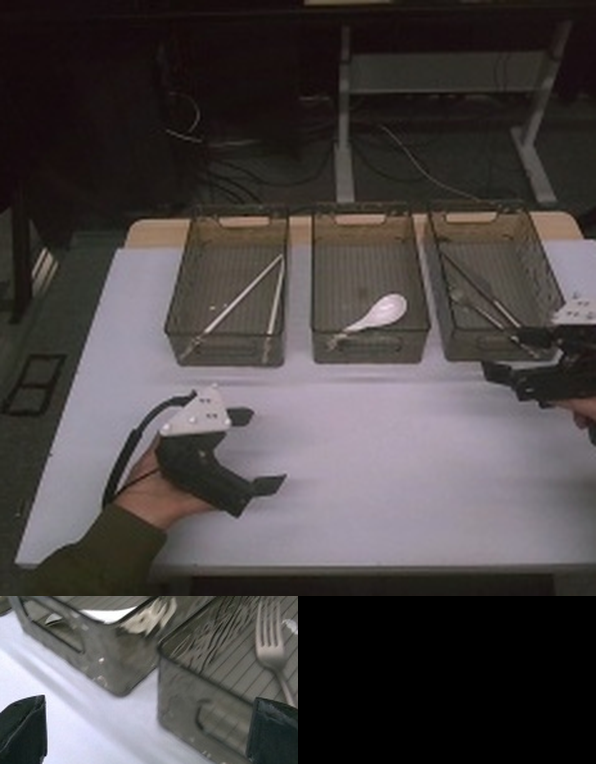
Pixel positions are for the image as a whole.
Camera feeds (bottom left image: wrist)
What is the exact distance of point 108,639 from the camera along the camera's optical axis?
18.7 centimetres

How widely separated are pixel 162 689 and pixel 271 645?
13.9 cm

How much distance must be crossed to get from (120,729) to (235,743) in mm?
84

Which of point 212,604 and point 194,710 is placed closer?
point 194,710

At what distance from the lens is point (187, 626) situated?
7.14 inches

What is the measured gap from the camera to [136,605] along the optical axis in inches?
12.25

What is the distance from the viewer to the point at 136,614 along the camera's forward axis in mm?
188

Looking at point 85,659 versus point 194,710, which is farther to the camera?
point 85,659

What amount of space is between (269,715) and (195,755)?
11.5 cm

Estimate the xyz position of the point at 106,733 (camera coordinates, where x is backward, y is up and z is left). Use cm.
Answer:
(-20.8, -4.1, 3.3)

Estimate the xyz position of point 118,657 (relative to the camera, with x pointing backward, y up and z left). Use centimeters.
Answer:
(-20.0, 1.6, 2.2)

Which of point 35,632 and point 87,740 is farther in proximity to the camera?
point 35,632

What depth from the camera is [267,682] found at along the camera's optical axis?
240mm

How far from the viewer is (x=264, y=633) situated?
277 millimetres

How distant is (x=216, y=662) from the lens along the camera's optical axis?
0.255 m

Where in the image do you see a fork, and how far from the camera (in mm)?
[273,641], 270 mm

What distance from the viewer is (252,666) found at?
9.93 inches

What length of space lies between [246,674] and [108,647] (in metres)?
0.123
